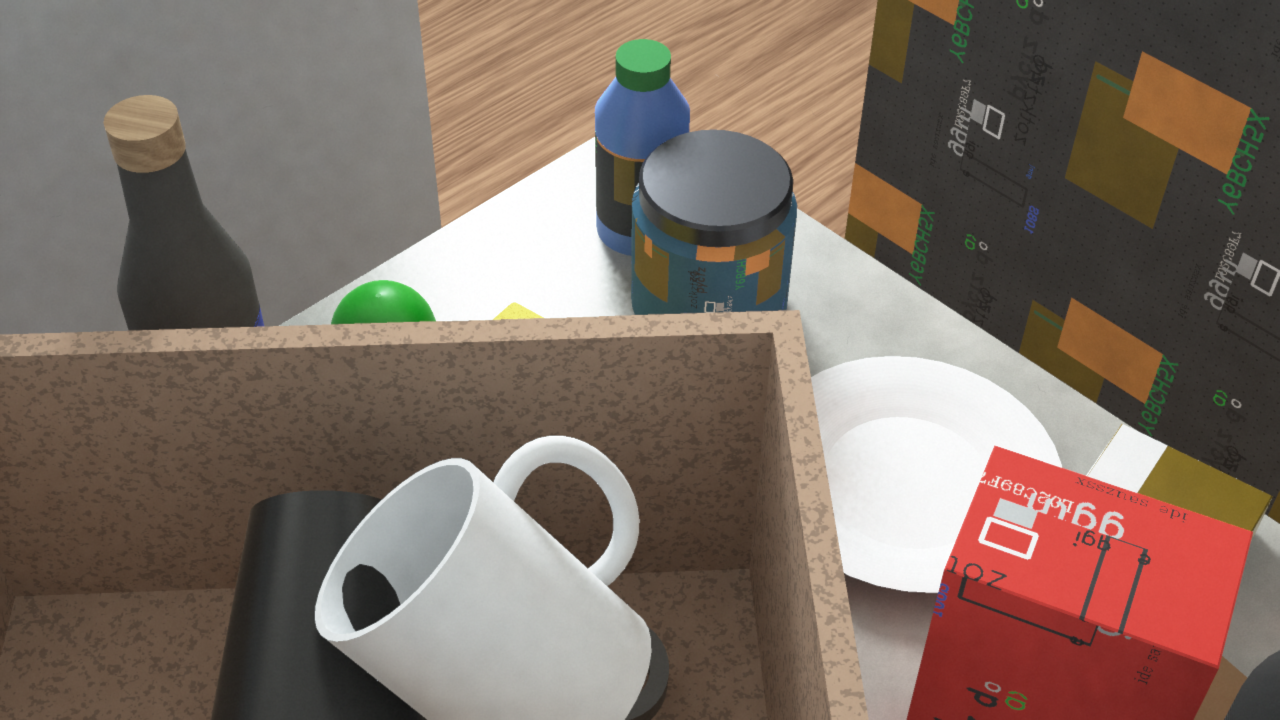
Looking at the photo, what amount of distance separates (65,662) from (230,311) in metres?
0.185

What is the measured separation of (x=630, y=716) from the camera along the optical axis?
70.9 cm

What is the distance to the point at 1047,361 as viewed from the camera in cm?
127.8

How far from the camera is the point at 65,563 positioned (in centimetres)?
76.8

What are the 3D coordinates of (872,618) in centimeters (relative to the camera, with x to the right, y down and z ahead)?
(11.2, 12.4, 78.5)

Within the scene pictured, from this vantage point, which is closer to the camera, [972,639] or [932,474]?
[972,639]

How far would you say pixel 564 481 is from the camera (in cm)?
74.3

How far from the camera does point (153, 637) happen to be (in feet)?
2.526

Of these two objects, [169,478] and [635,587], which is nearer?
[169,478]

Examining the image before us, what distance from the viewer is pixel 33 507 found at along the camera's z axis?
737 millimetres

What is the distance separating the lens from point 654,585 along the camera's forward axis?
2.603 feet

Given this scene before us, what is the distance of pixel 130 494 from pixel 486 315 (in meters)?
0.251

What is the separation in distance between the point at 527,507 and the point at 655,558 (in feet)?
0.244

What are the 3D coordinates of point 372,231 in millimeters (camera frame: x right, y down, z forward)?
(-217, -104, 1324)

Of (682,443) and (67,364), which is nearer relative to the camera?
(67,364)

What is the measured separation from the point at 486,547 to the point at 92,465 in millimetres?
239

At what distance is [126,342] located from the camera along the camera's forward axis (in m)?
0.671
